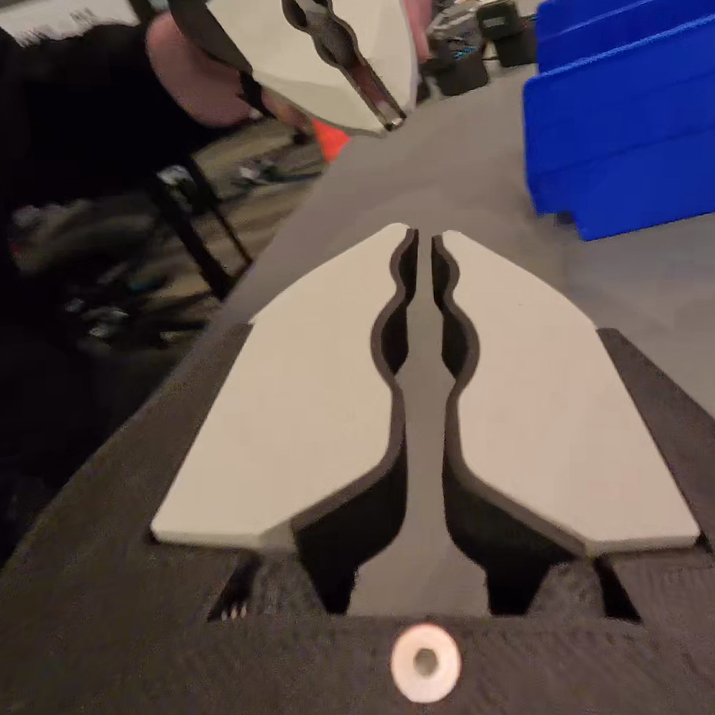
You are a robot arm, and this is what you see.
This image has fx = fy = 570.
### Need depth of the surface at (52, 517) from the camera. I need it in millimeters. Tell me briefly.
The camera is 75 millimeters from the surface at (52, 517).

### Which sits closer to the camera, the surface at (663, 244) or the surface at (8, 389), in this frame? Tell me briefly.
The nearer one is the surface at (663, 244).

### Compare the depth of the surface at (529, 247) and the surface at (265, 200); which is closer to the camera? Tell me briefly.
The surface at (529, 247), it seems.

### I'm checking: the surface at (138, 536) further than 130 millimeters from the camera?
no

### Camera distance of the surface at (540, 247) in millimeters? Tell me briefly.
About 323 millimeters.

### Distance from the surface at (540, 247) to the surface at (663, 244) in millimeters? Tell me briefly.
They're about 71 millimeters apart.

### The surface at (138, 536) to the surface at (265, 200), how far in millimeters? Tell me briefly.
Around 3374 millimeters.

